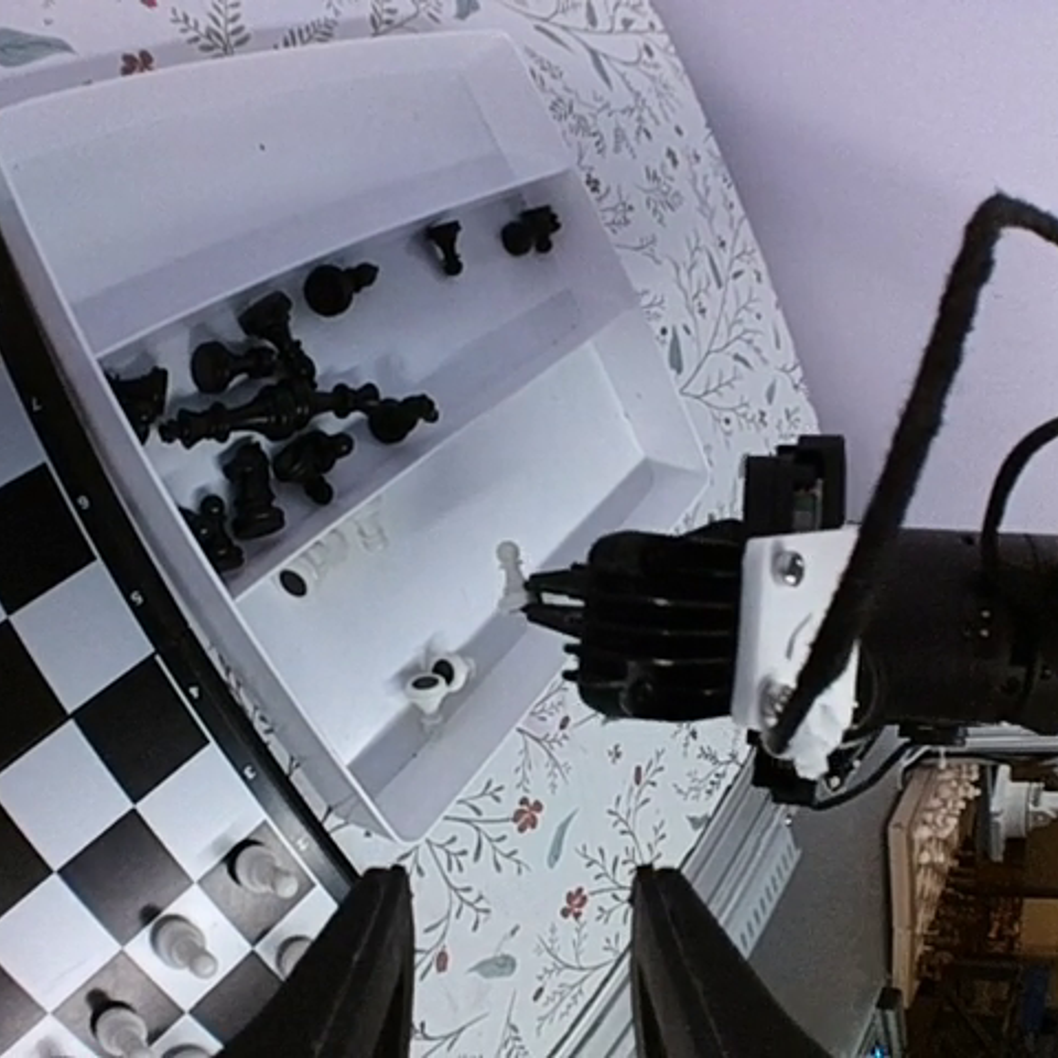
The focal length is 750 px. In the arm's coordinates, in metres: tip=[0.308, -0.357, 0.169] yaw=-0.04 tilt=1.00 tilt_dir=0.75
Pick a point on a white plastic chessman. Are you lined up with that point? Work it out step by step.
White plastic chessman: pixel (181, 946)
Going straight down, the gripper lands at: (151, 766)
Error right in the picture ≈ 0.004 m
Error up in the picture ≈ -0.054 m
Picture right, in the arm's axes = (cos(yaw), sin(yaw)) = (cos(-0.04), sin(-0.04)) = (0.999, -0.040)
Picture up, in the arm's axes = (-sin(yaw), cos(yaw)) = (0.040, 0.999)
Move = error right × picture right + error up × picture up = 0.004 × (0.999, -0.040) + (-0.054) × (0.040, 0.999) = (0.002, -0.054) m
Target = tip + move = (0.308, -0.357) + (0.002, -0.054) = (0.310, -0.411) m
Distance to move = √(0.002² + (-0.054)²) = 0.054 m
Lined up (within 0.02 m)? 0.054 ≥ 0.02, so no
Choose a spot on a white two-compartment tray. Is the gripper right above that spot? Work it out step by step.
White two-compartment tray: pixel (157, 199)
Going straight down, the gripper lands at: (151, 766)
Error right in the picture ≈ -0.015 m
Error up in the picture ≈ 0.186 m
Picture right, in the arm's axes = (cos(yaw), sin(yaw)) = (cos(-0.04), sin(-0.04)) = (0.999, -0.040)
Picture up, in the arm's axes = (-sin(yaw), cos(yaw)) = (0.040, 0.999)
Move = error right × picture right + error up × picture up = -0.015 × (0.999, -0.040) + 0.186 × (0.040, 0.999) = (-0.008, 0.186) m
Target = tip + move = (0.308, -0.357) + (-0.008, 0.186) = (0.300, -0.171) m
Distance to move = √((-0.008)² + 0.186²) = 0.186 m
Lined up (within 0.02 m)? 0.186 ≥ 0.02, so no
